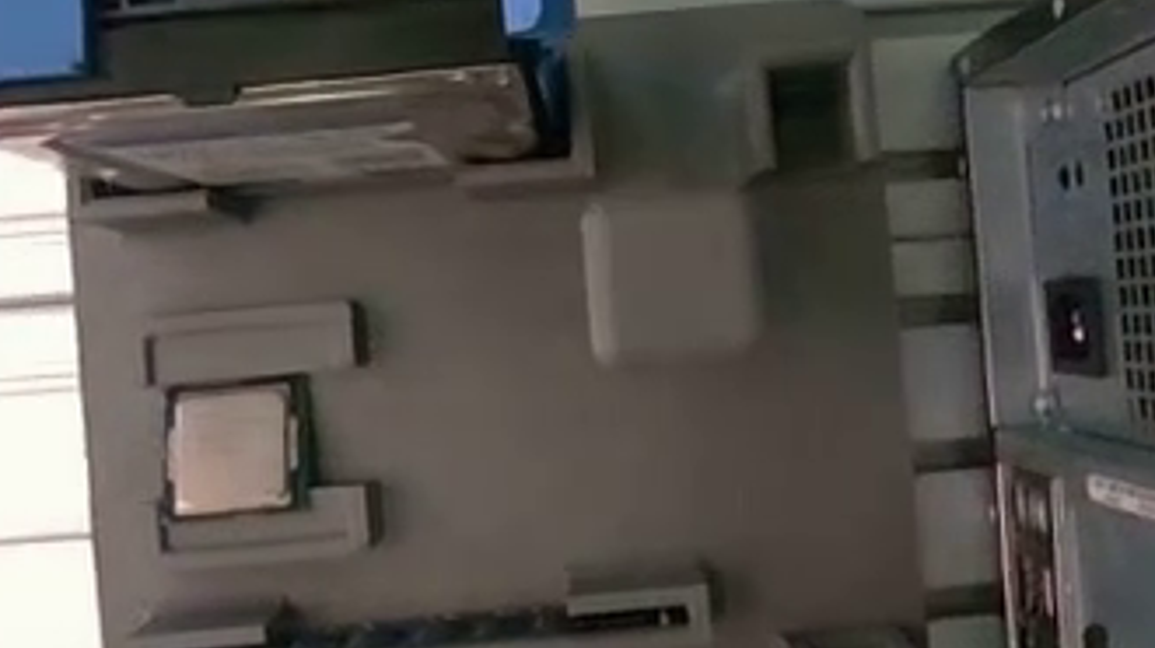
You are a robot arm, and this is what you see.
**Question:** Suppose the picture is rotated 270 degrees counterclockwise. Is the disk @ <232, 68> then in the bottom or top half?
**Answer:** top

**Question:** Measuring sideways from the disk @ <232, 68>, which edge of the frame, left or right, could a ruler reach only in the longest distance?
**Answer:** right

**Question:** After the fixture @ <498, 446> and the small chip @ <232, 446> trade places, the fixture @ <498, 446> ends up on which side of where it started in the image, right or left?
**Answer:** left

**Question:** With image rows numbered from the top starting at zero, is the row number of the disk @ <232, 68> smaller than that of the fixture @ <498, 446>?
**Answer:** yes

**Question:** Under the rule 'ignore the fixture @ <498, 446> unless it is the farther of it and the disk @ <232, 68> from the lens', is the fixture @ <498, 446> ignored?
**Answer:** no

**Question:** Suppose the fixture @ <498, 446> gets towed away from the small chip @ <232, 446>. Which side of the fixture @ <498, 446> is at the front, right or left?
**Answer:** right

